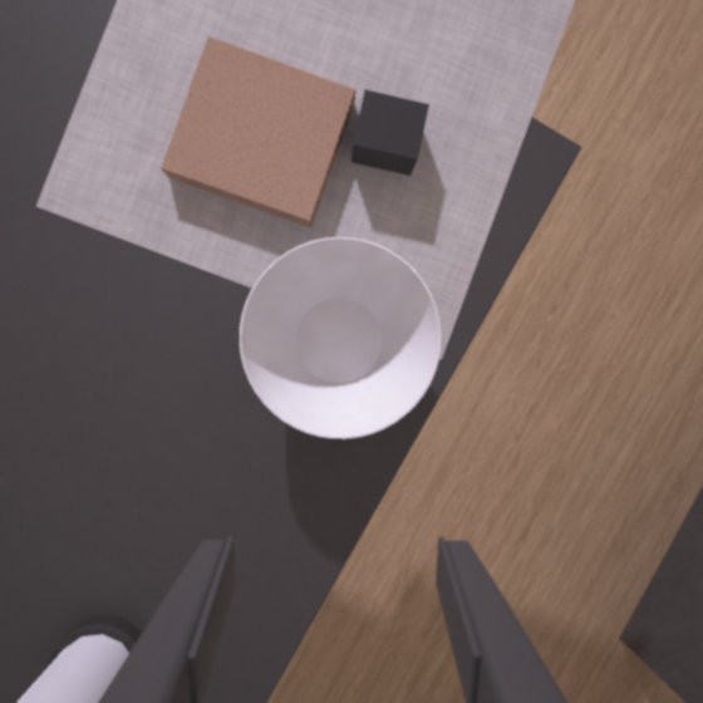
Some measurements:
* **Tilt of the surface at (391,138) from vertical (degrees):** 90
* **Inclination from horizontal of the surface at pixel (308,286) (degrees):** 56
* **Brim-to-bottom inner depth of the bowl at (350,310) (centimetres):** 7.6
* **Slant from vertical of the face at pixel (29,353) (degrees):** 90
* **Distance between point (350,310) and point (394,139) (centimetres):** 16.3
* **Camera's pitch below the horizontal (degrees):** 88
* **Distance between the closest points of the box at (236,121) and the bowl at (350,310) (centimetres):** 4.6
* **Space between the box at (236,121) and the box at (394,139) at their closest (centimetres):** 0.9
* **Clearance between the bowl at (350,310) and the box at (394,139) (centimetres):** 9.5
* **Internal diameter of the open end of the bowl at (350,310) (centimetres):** 16.7
